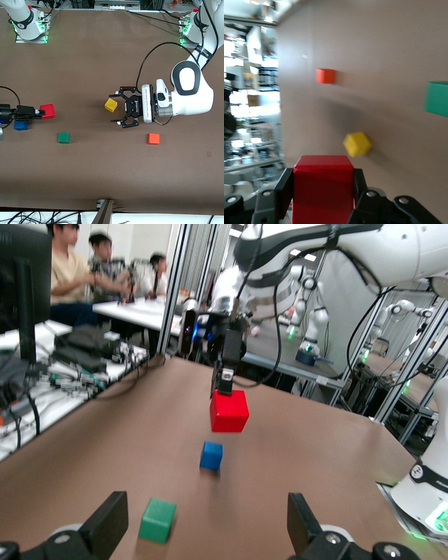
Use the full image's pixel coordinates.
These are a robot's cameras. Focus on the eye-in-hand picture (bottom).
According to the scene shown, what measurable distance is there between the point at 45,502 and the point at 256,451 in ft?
1.820

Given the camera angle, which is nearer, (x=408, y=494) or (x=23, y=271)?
(x=408, y=494)

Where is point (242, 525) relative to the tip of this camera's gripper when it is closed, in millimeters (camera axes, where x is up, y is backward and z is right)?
(-214, -408, 44)

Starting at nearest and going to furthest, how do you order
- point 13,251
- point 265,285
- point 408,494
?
point 265,285 → point 408,494 → point 13,251

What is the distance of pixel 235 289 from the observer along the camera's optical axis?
600 millimetres

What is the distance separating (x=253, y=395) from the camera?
4.201 ft

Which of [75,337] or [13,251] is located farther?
[75,337]

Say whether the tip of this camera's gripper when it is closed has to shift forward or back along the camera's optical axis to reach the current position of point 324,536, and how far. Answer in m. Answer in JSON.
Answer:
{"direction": "back", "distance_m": 0.058}

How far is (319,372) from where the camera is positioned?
84.97 inches

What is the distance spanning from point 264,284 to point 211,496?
1.565 ft

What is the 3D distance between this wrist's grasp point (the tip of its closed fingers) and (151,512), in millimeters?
377

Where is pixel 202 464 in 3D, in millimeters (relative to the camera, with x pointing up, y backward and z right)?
(-181, -707, -61)

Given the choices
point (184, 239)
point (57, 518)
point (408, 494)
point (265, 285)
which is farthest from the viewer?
point (184, 239)

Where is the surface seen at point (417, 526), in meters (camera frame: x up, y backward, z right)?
(-0.353, -0.724, 0.513)

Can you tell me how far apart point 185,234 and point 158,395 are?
0.782 meters

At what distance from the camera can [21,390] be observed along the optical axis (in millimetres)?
722

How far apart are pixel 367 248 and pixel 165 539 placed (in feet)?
2.042

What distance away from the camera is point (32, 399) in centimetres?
67.6

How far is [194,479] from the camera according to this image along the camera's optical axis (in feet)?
2.163

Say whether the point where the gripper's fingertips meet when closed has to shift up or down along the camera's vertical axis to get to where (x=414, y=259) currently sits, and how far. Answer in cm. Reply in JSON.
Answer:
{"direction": "up", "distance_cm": 28.8}

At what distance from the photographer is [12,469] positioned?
0.537m

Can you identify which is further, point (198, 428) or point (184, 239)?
point (184, 239)

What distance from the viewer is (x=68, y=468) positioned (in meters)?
0.582

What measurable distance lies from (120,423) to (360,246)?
0.712 metres

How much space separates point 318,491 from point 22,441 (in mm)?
758

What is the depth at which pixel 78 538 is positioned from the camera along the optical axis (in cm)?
10.4

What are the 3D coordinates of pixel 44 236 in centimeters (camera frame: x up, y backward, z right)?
(55.5, -94.1, -63.5)
